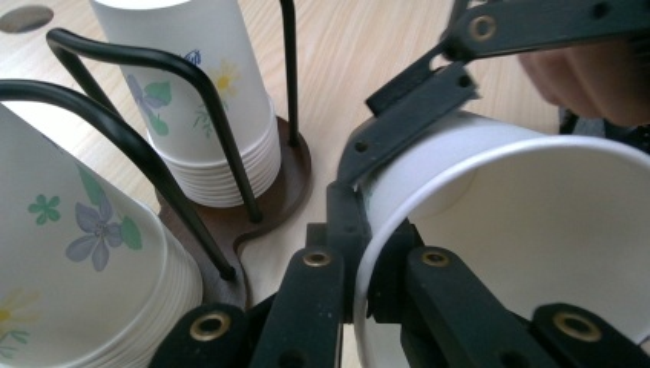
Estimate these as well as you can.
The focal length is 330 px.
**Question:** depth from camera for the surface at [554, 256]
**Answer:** 10.2 cm

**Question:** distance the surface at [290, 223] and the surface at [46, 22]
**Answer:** 33.6 cm

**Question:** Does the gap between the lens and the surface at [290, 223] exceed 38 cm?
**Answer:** nope

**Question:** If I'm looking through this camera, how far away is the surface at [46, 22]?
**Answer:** 33.1 cm

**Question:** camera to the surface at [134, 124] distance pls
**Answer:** 26.3 cm

